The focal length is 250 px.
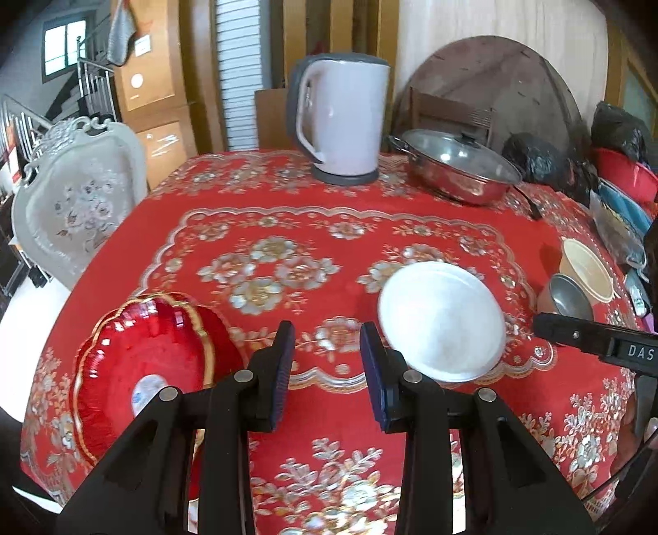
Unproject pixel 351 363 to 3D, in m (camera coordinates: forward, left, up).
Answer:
(0.225, -0.024, -0.087)

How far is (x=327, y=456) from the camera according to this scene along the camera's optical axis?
0.539ft

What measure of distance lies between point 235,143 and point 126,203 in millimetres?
565

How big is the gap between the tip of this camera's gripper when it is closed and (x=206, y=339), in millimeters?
79

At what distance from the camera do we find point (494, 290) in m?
0.284

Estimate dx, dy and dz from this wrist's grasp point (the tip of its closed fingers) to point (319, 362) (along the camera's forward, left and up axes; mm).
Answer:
(94, 5, -51)

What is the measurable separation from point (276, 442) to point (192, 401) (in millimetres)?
147

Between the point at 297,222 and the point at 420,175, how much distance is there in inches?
10.69

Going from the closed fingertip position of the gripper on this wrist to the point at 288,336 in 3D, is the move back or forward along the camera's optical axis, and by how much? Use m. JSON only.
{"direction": "back", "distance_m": 0.026}

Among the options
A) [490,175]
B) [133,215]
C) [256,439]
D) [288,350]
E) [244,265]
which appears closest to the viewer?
[288,350]

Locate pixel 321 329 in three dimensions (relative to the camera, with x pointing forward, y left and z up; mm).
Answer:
(250, 4, -60)

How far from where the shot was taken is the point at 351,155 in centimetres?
42.0

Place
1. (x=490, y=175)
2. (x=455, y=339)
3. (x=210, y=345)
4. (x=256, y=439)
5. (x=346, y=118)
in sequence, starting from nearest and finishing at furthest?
(x=210, y=345) < (x=256, y=439) < (x=455, y=339) < (x=346, y=118) < (x=490, y=175)

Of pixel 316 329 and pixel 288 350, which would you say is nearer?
pixel 288 350

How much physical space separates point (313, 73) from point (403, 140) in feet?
0.726

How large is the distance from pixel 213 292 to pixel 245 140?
919 mm

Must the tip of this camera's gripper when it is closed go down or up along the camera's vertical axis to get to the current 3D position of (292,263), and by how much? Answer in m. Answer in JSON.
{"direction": "up", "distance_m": 0.042}

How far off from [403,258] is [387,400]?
271 millimetres

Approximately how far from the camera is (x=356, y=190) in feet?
1.449

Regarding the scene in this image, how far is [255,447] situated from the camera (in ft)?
0.544

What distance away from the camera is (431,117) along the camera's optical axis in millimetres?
795

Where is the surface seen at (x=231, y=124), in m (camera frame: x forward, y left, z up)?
(0.901, 0.403, 0.619)

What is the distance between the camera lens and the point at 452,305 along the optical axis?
251mm

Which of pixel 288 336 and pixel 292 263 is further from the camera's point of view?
pixel 292 263

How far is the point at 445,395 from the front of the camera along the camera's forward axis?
0.069 meters

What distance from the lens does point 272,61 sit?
0.751 metres
